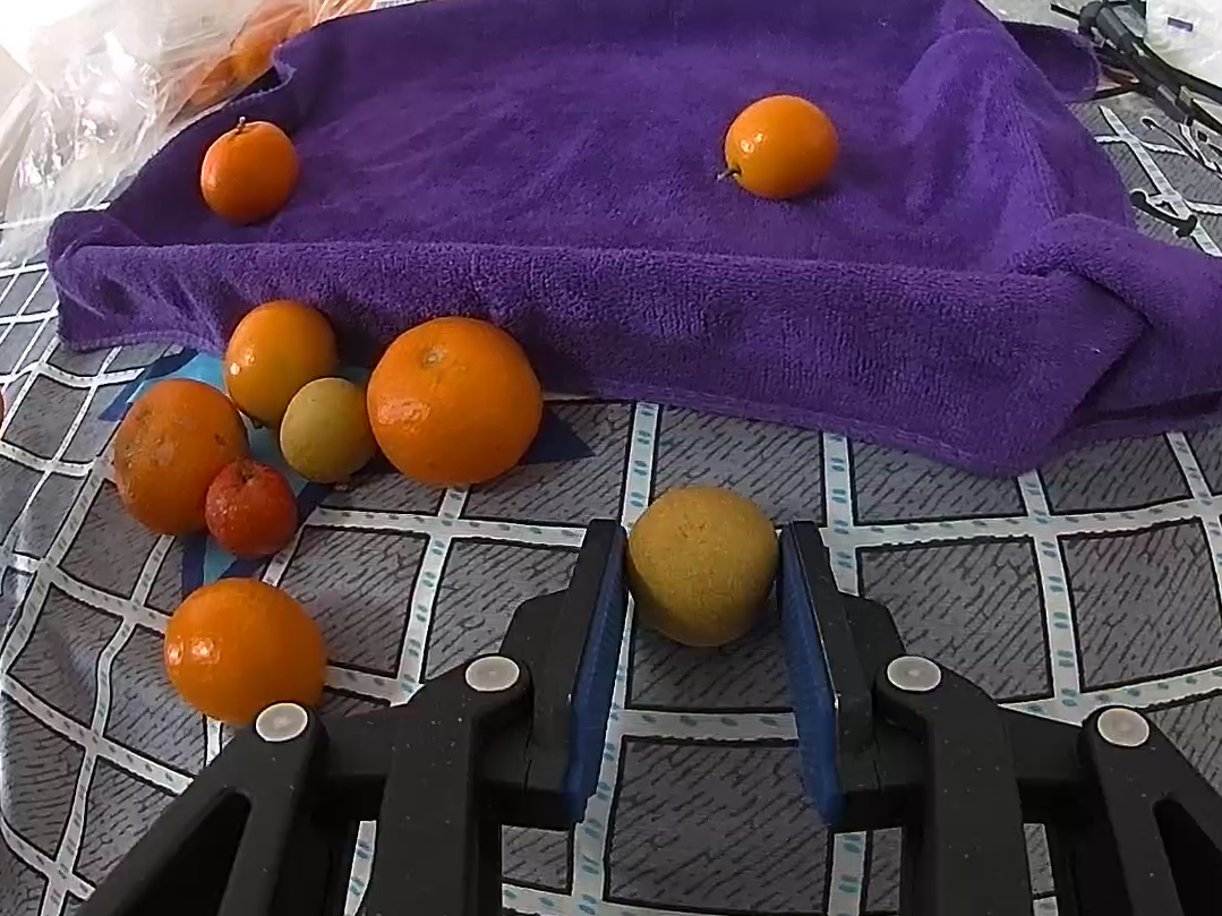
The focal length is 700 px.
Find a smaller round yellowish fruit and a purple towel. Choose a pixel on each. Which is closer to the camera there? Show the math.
Smaller round yellowish fruit: pixel (703, 546), depth ~ 10.9 cm
Purple towel: pixel (509, 157), depth ~ 23.8 cm
Comparison: 10.9 < 23.8
Answer: smaller round yellowish fruit
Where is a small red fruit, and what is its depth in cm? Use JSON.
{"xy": [250, 511], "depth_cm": 13.1}
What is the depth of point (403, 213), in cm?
22.2
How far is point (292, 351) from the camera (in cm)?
15.3
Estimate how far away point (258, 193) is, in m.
0.222
